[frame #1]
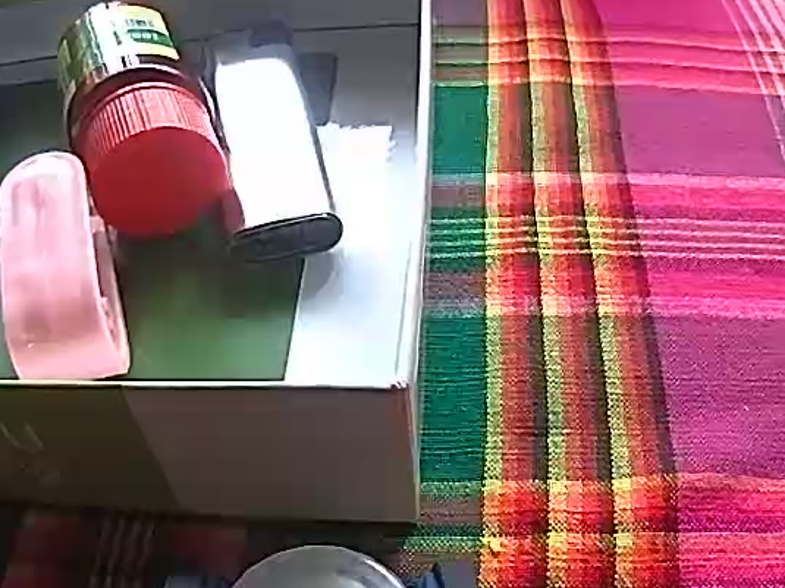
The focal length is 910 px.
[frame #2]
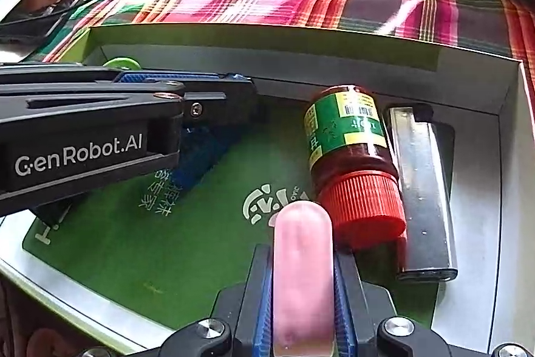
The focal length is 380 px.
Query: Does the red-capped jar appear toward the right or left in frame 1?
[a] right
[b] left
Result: b
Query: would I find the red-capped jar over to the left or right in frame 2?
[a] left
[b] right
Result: b
